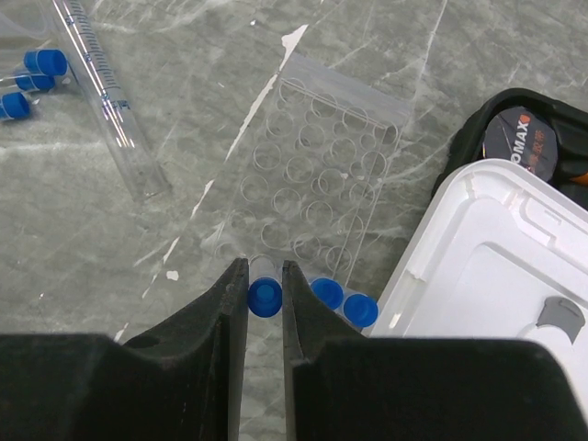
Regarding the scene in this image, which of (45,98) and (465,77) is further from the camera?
(465,77)

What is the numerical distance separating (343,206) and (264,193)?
0.167 ft

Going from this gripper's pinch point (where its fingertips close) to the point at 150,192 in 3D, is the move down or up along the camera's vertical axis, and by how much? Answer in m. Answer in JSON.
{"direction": "up", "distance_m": 0.034}

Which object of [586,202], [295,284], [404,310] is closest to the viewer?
[295,284]

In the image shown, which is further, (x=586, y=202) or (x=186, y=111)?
(x=586, y=202)

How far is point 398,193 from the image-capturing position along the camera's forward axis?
26.2 centimetres

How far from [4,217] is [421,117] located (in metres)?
0.261

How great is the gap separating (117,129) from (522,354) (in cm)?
23.8

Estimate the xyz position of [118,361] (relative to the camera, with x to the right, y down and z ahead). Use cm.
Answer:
(-1.7, 1.4, 3.8)

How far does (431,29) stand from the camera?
269 millimetres

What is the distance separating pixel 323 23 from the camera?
10.01 inches

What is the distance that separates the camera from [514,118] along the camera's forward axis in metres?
0.248

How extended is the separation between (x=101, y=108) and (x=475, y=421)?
239mm

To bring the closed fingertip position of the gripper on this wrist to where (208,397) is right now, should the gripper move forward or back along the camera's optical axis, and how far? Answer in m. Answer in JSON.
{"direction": "back", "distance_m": 0.086}

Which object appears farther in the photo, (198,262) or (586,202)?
(586,202)

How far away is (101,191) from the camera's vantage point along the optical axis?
0.744 ft

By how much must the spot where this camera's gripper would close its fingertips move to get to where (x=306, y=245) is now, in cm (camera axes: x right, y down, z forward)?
(1.8, -0.2, 10.0)

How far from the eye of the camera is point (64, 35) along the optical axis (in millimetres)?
208

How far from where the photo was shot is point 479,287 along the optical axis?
0.751 feet

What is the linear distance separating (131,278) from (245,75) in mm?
140

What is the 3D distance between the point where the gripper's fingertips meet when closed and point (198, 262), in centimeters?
10.0

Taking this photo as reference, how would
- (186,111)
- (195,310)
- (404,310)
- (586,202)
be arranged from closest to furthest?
1. (195,310)
2. (404,310)
3. (186,111)
4. (586,202)

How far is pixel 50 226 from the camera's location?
0.221 metres

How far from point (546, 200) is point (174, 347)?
233 millimetres

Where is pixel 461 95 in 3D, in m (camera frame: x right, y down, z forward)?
(0.113, -0.085, 0.272)

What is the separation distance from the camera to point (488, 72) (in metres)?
0.277

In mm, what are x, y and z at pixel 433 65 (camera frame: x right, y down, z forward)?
(93, -104, 269)
